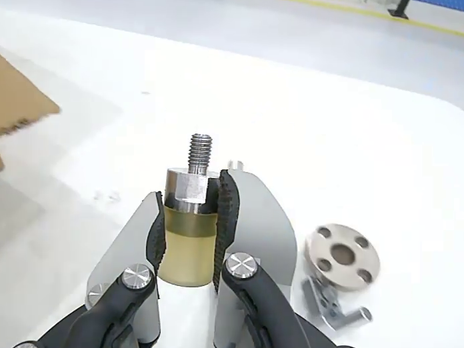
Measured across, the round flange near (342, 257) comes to 0.057 m.
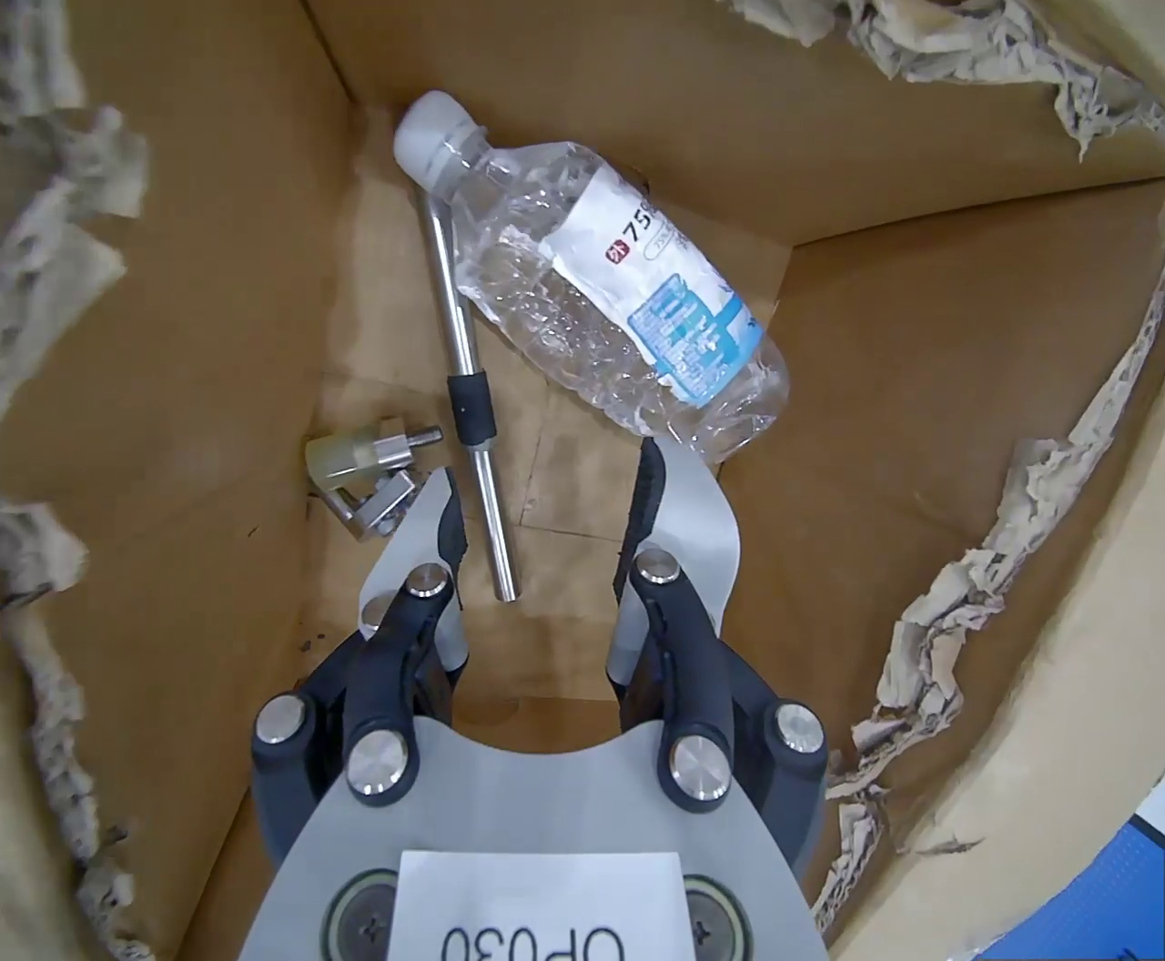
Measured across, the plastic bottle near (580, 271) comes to 0.075 m.
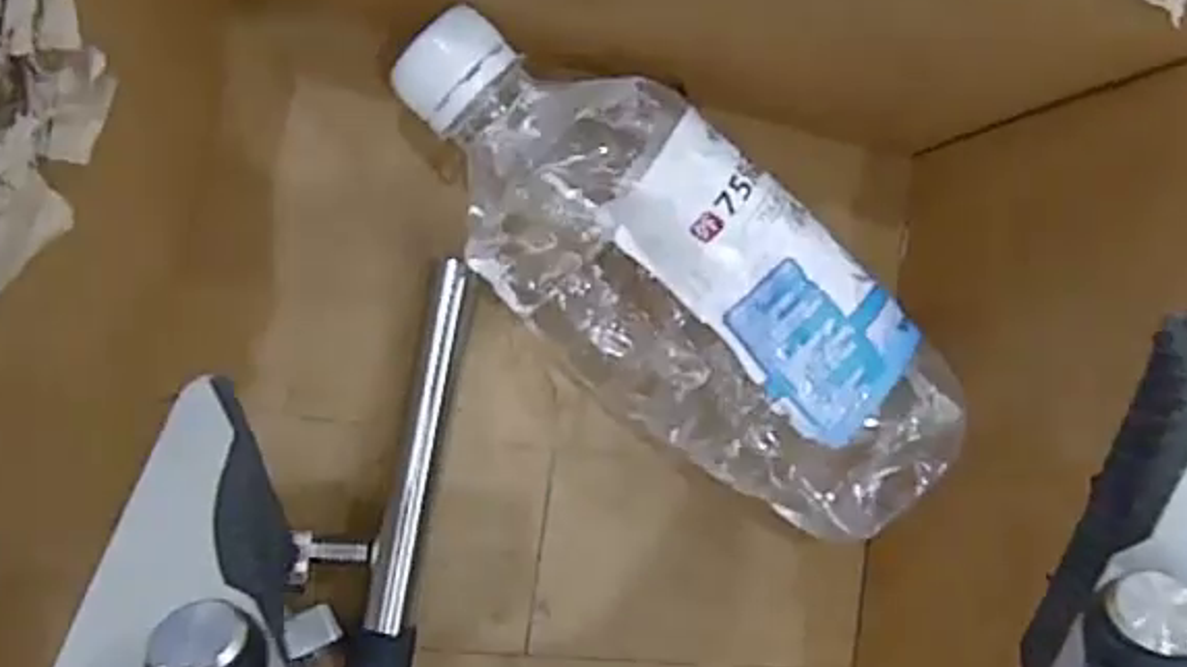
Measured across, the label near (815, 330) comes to 0.039 m.
